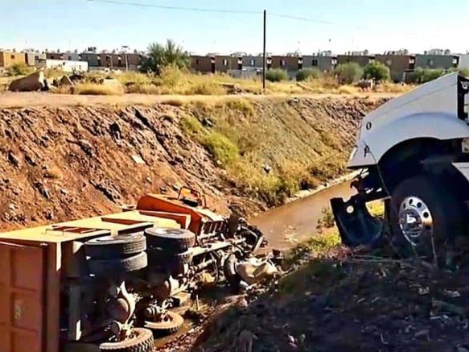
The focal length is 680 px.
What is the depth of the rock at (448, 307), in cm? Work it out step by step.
Edge pixels: (431, 302), (463, 311)
True size: about 28.1 cm
Size in pixels = sqrt((463 - 431)^2 + (311 - 302)^2) = 33 px
Distance from the camera = focal length * true size / size in pixels = 680 * 28.1 / 33 = 579.0 cm
